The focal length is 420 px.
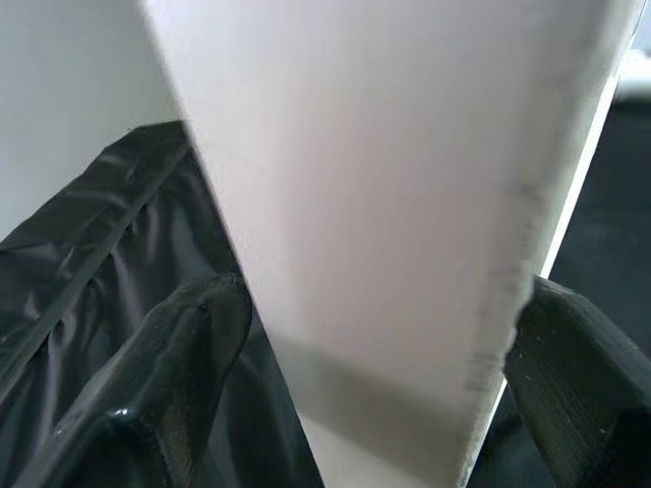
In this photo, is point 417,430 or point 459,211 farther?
point 417,430

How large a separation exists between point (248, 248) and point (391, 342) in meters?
0.031

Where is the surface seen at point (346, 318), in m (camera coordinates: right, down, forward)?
(0.003, 0.014, 0.076)

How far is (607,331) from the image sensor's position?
0.066 m

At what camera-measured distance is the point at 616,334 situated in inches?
2.58

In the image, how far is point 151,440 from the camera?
59 mm

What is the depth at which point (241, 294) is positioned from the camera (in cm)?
8.3

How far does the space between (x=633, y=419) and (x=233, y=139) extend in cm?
7.0

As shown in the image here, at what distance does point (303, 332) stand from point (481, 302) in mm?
37

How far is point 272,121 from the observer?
0.061 meters

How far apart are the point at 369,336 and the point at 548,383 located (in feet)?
0.106

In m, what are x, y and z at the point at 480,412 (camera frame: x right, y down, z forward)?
(0.029, 0.032, 0.079)

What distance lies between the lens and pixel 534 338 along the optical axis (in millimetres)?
76

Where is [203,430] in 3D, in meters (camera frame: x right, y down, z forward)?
(-0.021, 0.032, 0.071)

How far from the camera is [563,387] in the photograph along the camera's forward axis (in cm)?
6.9

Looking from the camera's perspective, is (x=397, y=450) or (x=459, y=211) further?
(x=397, y=450)

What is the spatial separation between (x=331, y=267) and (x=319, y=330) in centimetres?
1.8

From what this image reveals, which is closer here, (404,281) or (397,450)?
(404,281)

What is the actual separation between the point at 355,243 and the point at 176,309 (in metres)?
0.033

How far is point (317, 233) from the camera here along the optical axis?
0.068 metres

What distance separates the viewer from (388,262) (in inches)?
2.53
